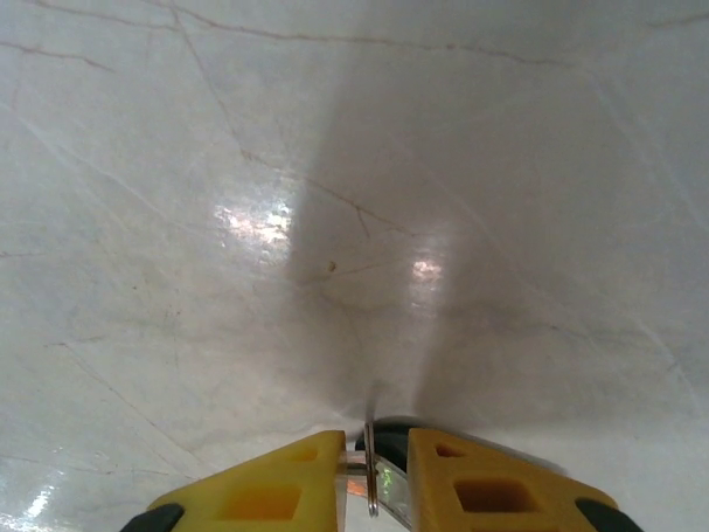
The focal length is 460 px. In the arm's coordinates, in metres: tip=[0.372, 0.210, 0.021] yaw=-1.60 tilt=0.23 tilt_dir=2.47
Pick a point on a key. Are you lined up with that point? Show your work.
Key: at (372, 474)
Where the gripper would land: (379, 428)
Offset right in the image ≈ -0.002 m
Offset up in the image ≈ -0.011 m
Image right, in the arm's axes = (cos(yaw), sin(yaw)) = (cos(-1.60), sin(-1.60)) = (-0.029, -1.000)
Image up, in the arm's axes = (-sin(yaw), cos(yaw)) = (1.000, -0.029)
Move = offset right × image right + offset up × image up = -0.002 × (-0.029, -1.000) + (-0.011) × (1.000, -0.029) = (-0.011, 0.002) m
Target = tip + move = (0.372, 0.210) + (-0.011, 0.002) = (0.361, 0.212) m
Distance to move = √((-0.011)² + 0.002²) = 0.011 m
Lined up (within 0.02 m)? 0.011 < 0.02, so yes
